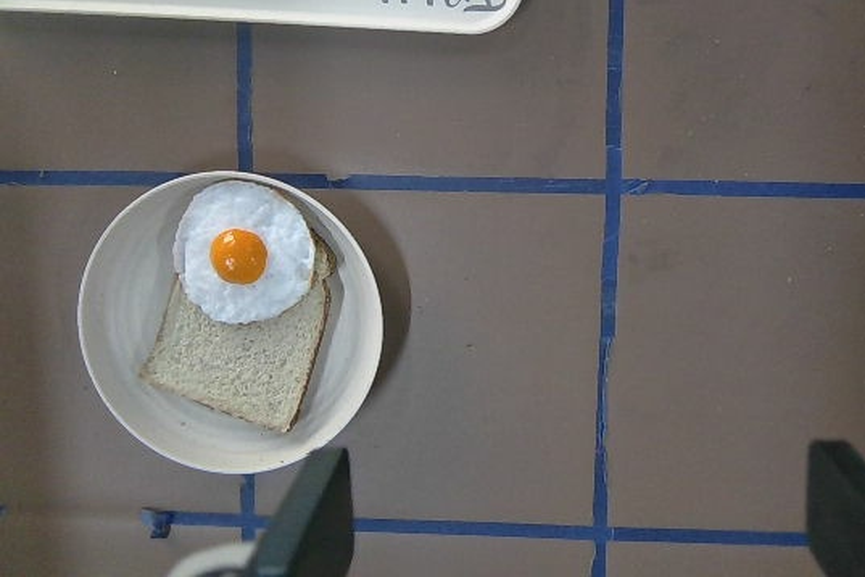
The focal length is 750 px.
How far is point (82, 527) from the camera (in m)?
0.53
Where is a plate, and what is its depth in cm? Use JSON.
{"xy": [126, 279], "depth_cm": 49.9}
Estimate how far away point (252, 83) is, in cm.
49.7
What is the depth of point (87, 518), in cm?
52.8
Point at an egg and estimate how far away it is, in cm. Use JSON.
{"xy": [245, 247], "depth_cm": 47.3}
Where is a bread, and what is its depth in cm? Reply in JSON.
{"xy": [248, 371], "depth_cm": 49.7}
